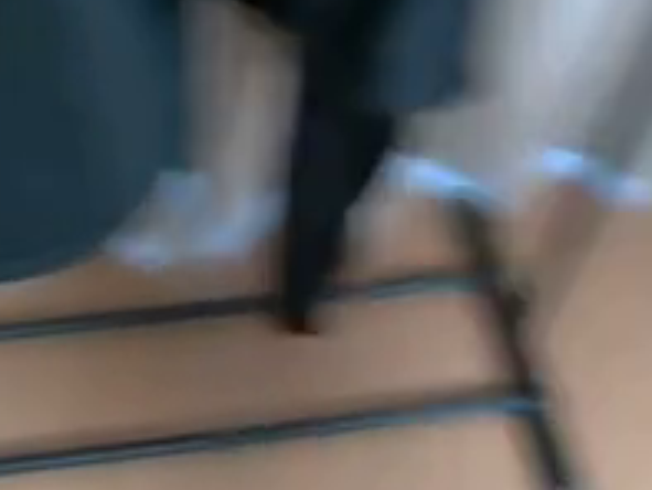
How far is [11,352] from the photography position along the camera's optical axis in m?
1.268

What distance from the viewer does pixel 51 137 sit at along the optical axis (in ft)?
1.995

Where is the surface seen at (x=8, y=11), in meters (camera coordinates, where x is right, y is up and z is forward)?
(-0.173, 0.126, 0.560)

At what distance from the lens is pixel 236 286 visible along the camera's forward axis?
1331 mm

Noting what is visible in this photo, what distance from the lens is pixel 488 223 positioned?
1.421m

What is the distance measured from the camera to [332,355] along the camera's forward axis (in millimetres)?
1307

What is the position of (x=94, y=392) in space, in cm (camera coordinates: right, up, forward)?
(-27.5, -17.1, 125.2)

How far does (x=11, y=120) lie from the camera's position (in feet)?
2.009

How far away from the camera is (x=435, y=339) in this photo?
1.328 m

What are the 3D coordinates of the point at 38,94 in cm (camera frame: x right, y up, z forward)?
(-16.4, 8.5, 58.9)

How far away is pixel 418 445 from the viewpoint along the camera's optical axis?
125.6cm

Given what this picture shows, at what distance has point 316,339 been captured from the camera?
1.317 metres

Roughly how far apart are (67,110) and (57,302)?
2.447ft
